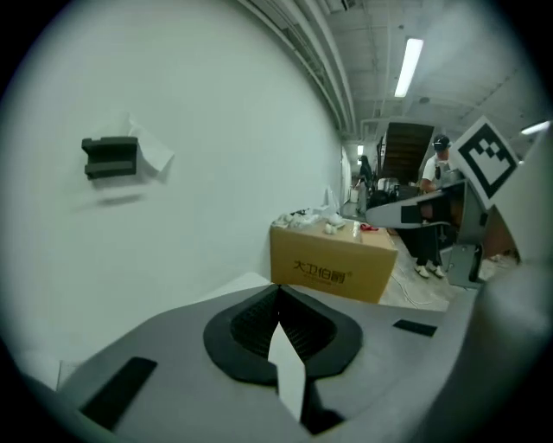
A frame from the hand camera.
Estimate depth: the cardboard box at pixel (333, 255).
71.6 cm from the camera.
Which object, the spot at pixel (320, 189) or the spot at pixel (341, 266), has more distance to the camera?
The spot at pixel (320, 189) is more distant.
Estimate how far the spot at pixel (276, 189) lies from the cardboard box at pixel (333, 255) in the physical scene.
About 60.5 cm.
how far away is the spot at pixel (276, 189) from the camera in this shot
It's about 96.6 cm away.
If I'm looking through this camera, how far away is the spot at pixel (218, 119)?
Approximately 49.2 cm.
